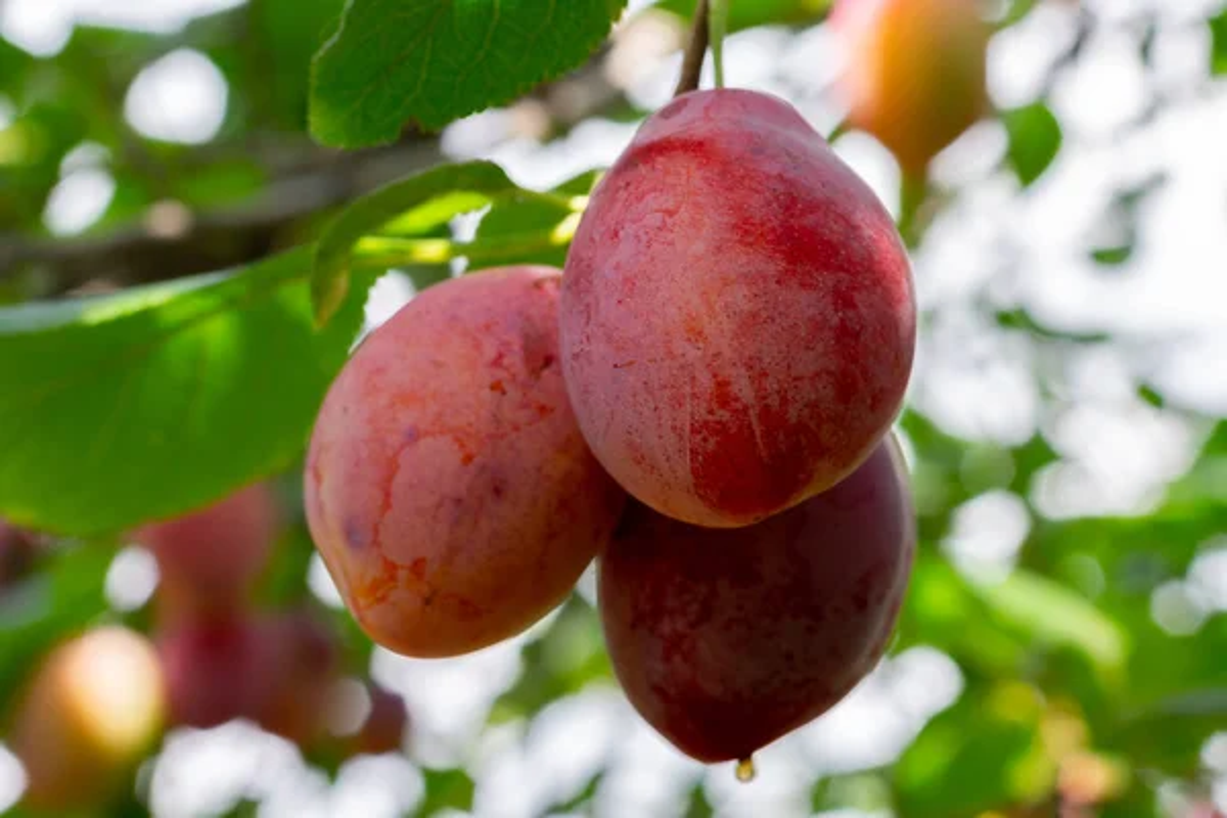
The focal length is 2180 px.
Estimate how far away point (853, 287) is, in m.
0.24
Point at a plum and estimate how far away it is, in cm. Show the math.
Pixel: (735, 311)
Edges: (735, 91), (735, 524)
Span in the image = 524 − 91 = 433 px
Real span ≈ 4.9 cm
Depth = focal length × real span / span in the image = 2180 × 4.9 / 433 = 24.7 cm
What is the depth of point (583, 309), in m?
0.25
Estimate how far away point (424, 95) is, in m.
0.30
